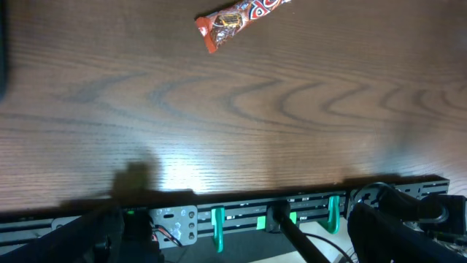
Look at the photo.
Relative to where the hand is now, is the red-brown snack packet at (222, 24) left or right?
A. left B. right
A.
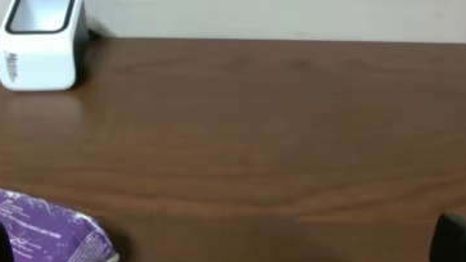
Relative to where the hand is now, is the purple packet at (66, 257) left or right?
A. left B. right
A.
